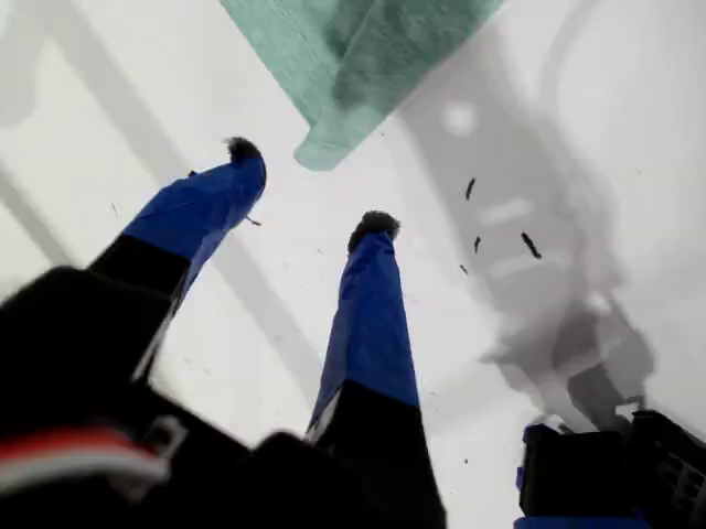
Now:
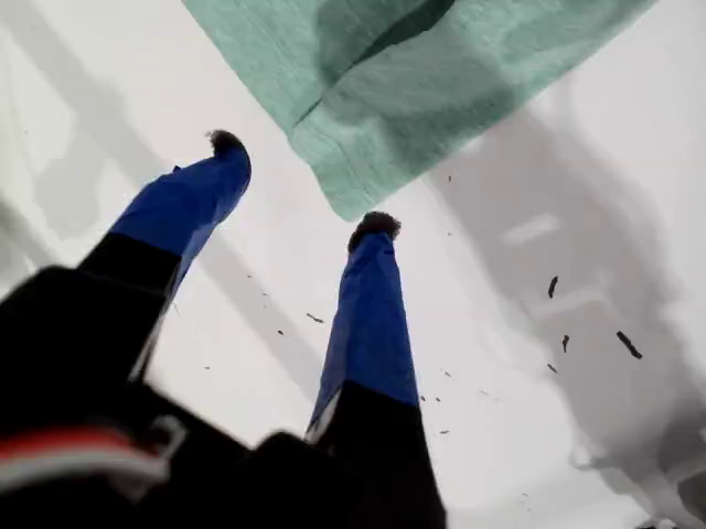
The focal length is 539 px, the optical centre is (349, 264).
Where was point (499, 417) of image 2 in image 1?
[415, 314]
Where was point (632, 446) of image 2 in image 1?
[530, 343]
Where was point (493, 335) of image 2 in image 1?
[415, 230]
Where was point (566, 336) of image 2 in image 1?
[481, 232]
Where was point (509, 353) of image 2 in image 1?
[428, 249]
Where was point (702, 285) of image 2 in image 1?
[602, 182]
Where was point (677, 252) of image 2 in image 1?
[584, 148]
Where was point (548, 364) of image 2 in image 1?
[463, 260]
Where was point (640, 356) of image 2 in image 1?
[543, 253]
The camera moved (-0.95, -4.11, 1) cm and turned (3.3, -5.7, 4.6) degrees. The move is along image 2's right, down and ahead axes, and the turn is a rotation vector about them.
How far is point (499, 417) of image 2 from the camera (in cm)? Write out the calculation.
In image 1: (415, 314)
Lens distortion: small
With the camera's turn undone = (415, 314) rotated by (-3.3, 5.7, -4.6) degrees = (476, 339)
Disparity in y = 339 - 417 = -78 px
Pixels from centre = 339 - 264 = 75 px
Depth = (focal length · move down - pixels from centre · move ahead) / disparity = (539 · (-4.11) - 75 · 1) / (-78) = (-2215.29 - 75) / (-78) = -2290.29 / (-78) = 29.4 cm
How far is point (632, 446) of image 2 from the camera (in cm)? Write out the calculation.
In image 1: (530, 343)
Lens distortion: small
With the camera's turn undone = (530, 343) rotated by (-3.3, 5.7, -4.6) degrees = (601, 361)
Disparity in y = 361 - 446 = -85 px
Pixels from centre = 361 - 264 = 97 px
Depth = (focal length · move down - pixels from centre · move ahead) / disparity = (539 · (-4.11) - 97 · 1) / (-85) = (-2215.29 - 97) / (-85) = -2312.29 / (-85) = 27.2 cm
